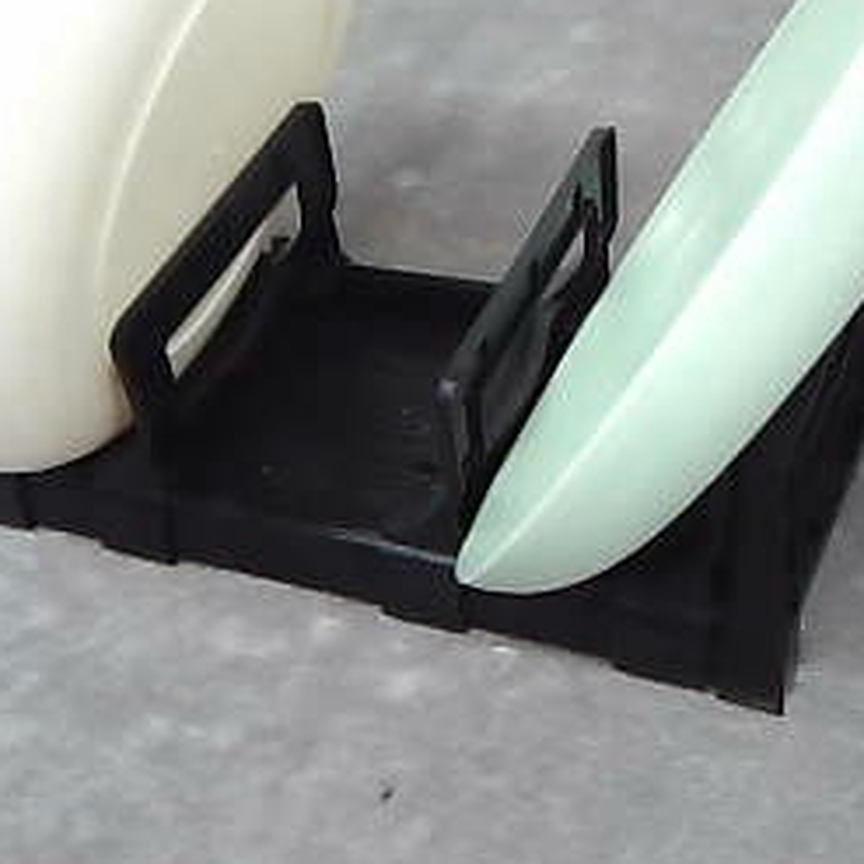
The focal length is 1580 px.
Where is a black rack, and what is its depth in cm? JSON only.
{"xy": [330, 445], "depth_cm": 44.5}
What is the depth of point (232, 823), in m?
0.373
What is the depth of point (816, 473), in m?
0.357
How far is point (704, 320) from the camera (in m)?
0.258
